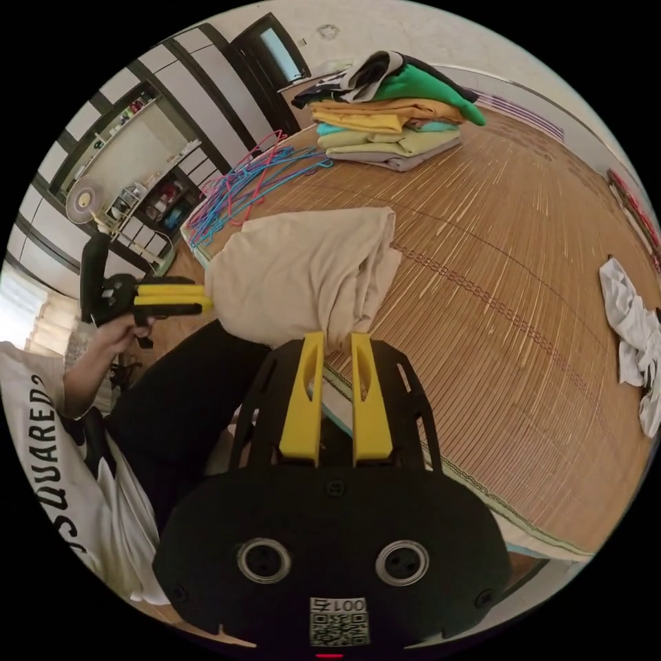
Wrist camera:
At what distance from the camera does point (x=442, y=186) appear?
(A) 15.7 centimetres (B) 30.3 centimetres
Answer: B
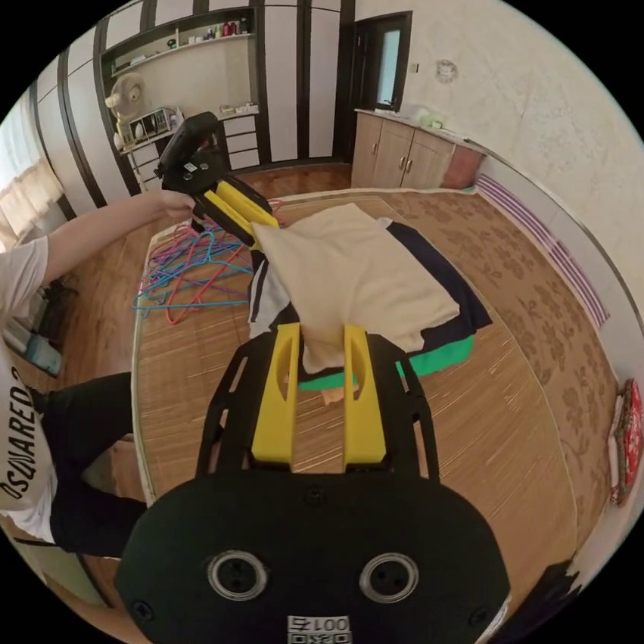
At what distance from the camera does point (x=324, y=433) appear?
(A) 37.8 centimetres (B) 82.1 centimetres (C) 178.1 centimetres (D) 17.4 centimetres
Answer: A
